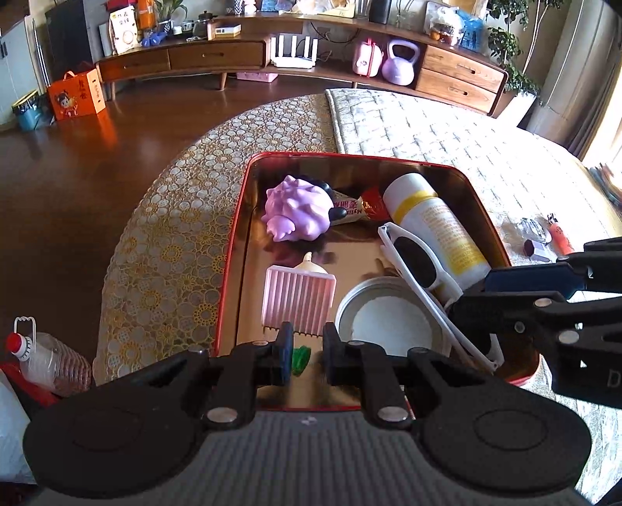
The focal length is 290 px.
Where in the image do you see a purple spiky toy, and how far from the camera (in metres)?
[299,212], 0.197 metres

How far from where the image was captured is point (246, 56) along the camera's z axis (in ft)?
4.17

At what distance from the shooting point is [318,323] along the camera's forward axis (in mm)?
175

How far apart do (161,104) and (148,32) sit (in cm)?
59.5

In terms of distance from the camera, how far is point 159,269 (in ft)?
0.72

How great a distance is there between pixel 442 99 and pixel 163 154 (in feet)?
4.87

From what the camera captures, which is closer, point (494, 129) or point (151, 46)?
point (494, 129)

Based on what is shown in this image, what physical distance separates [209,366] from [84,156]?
1.64 meters

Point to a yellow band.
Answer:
(413, 201)

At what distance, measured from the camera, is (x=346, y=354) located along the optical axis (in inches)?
4.09

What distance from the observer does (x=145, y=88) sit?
59.93 inches

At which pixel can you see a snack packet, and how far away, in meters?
(358,206), 0.231 meters

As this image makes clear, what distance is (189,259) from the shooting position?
226 mm

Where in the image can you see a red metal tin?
(233, 272)

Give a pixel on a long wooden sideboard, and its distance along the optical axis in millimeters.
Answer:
(218, 54), 1245 millimeters

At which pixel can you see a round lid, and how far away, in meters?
(388, 323), 0.174 meters

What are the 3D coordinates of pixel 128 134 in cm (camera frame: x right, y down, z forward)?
(-94.7, -66.0, 122.0)

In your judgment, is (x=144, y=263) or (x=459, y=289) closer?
(x=459, y=289)

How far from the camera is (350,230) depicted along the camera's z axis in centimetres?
24.3

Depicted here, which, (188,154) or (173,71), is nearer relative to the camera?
(188,154)

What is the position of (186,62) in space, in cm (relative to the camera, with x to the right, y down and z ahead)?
(-69.3, -111.7, 127.0)

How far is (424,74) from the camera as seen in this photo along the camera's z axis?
1.24 meters

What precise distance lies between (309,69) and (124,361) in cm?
166.5
